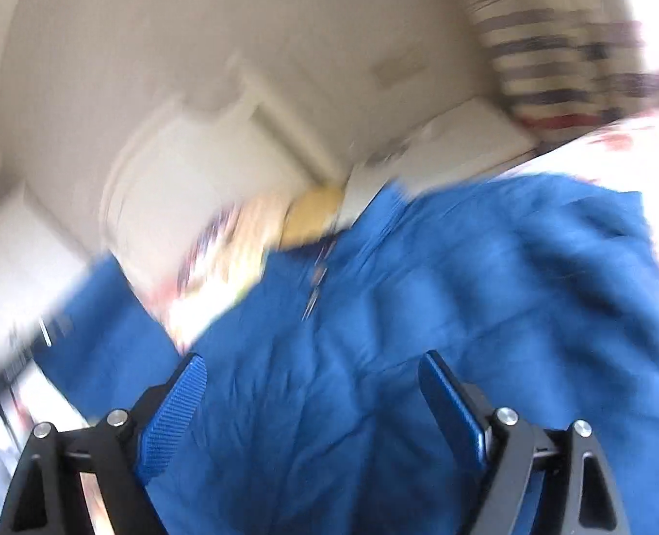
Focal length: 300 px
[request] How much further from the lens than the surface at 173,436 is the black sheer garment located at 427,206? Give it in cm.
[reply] I can't tell, because I don't see any black sheer garment.
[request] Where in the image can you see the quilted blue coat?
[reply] 410,345
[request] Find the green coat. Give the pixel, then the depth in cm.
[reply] This photo doesn't show any green coat.
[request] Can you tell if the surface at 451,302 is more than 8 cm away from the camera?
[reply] yes
